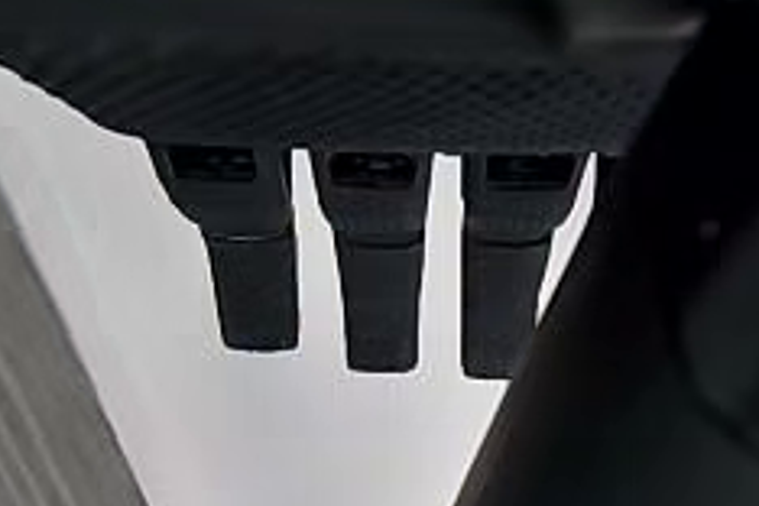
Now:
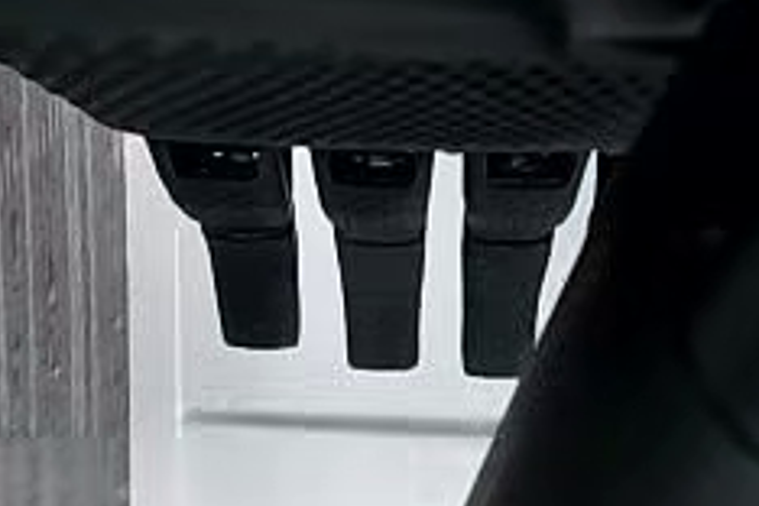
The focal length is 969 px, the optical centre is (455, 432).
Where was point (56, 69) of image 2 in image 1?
on the gripper
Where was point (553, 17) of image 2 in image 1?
on the gripper
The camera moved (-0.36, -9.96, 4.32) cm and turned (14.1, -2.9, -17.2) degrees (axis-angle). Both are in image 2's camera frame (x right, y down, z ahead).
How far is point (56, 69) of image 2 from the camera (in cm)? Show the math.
Same point in image 1: it moves with the camera, so can't triangulate
Depth by eye ≈ 7.4 cm
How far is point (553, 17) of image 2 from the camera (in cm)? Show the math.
Same point in image 1: it moves with the camera, so can't triangulate
Depth by eye ≈ 5.2 cm
